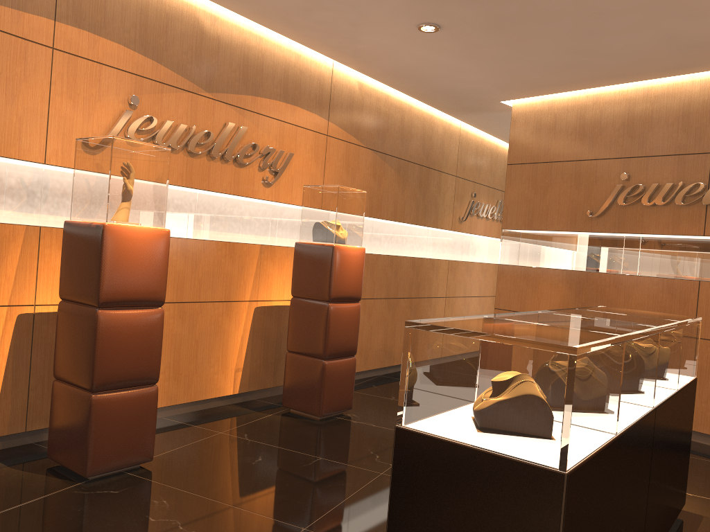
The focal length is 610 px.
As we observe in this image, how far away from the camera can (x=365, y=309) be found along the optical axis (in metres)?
6.96

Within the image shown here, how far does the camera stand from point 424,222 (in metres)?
7.84

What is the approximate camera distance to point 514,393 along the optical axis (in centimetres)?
192

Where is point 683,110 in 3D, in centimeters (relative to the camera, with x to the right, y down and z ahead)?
(304, -144, 569)

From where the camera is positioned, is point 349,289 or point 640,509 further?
point 349,289

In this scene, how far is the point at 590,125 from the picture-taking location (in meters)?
6.35

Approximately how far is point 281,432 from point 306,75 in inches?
130

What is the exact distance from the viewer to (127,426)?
367 cm

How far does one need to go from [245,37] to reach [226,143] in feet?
3.07

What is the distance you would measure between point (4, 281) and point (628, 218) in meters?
5.36

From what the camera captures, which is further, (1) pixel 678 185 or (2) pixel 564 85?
(2) pixel 564 85

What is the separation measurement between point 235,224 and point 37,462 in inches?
93.6

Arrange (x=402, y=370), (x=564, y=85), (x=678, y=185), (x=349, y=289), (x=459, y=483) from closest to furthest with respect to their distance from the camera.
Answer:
(x=459, y=483) → (x=402, y=370) → (x=349, y=289) → (x=678, y=185) → (x=564, y=85)

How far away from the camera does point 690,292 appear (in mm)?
5573

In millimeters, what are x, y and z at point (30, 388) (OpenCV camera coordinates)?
(-2120, 799, 4014)

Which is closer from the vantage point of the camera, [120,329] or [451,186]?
[120,329]

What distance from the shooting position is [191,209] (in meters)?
4.93

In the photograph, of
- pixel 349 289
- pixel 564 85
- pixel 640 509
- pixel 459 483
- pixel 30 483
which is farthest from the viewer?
pixel 564 85

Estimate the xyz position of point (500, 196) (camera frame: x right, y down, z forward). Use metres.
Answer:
(2.29, -1.09, 9.63)

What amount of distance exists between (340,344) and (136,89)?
258 cm

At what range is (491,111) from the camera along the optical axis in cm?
753

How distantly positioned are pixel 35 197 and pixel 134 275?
0.95 m

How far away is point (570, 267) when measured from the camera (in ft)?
21.1
